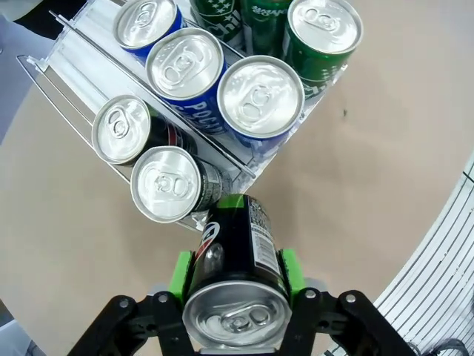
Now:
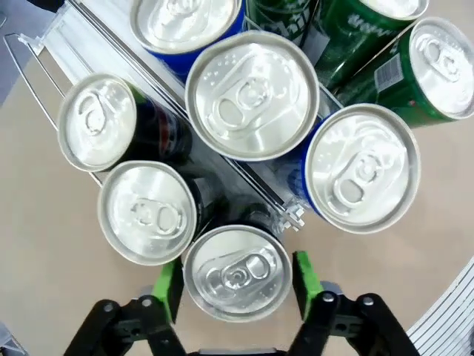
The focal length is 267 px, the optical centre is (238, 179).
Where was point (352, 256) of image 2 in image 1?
[315, 209]
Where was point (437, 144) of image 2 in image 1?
[381, 105]
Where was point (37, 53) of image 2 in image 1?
[43, 71]
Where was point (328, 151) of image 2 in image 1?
[233, 88]
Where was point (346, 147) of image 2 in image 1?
[244, 85]
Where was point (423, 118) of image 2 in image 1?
[317, 63]
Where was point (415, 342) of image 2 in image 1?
[399, 297]
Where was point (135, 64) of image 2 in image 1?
[123, 72]
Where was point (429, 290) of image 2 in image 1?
[401, 241]
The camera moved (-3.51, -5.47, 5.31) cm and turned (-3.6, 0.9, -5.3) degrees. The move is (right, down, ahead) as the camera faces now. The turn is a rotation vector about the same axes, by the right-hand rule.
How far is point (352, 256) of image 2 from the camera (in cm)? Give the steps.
Same point in image 1: (315, 209)
Lens distortion: too large to triangulate
Depth by eye ≈ 24.5 cm
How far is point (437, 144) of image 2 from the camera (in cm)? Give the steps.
Same point in image 1: (381, 105)
Lens distortion: too large to triangulate
Depth by eye ≈ 23.0 cm
